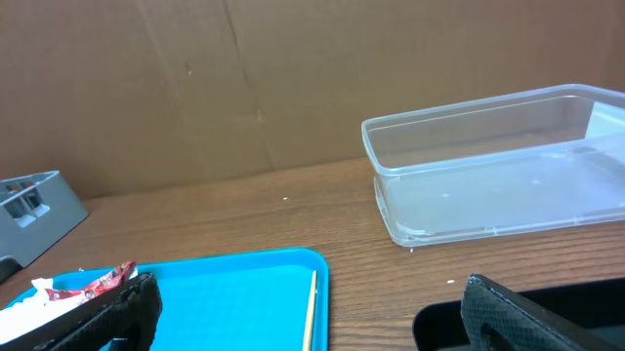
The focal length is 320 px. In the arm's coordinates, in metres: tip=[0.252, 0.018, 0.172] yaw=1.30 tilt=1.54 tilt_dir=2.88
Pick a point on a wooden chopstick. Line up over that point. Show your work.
Wooden chopstick: pixel (313, 282)
Spot straight below the gripper: below the image
Gap right in the image ≈ -0.034 m
Gap up in the image ≈ 0.186 m
Image right, in the arm's axes = (cos(yaw), sin(yaw)) = (cos(1.30), sin(1.30)) = (0.267, 0.964)
Image up, in the arm's axes = (-sin(yaw), cos(yaw)) = (-0.964, 0.267)
Move = gap right × image right + gap up × image up = -0.034 × (0.267, 0.964) + 0.186 × (-0.964, 0.267) = (-0.188, 0.017) m
Target = tip + move = (0.252, 0.018) + (-0.188, 0.017) = (0.064, 0.035) m
Length of the move = √((-0.188)² + 0.017²) = 0.189 m
Lined up already (within 0.02 m)? 0.189 ≥ 0.02, so no
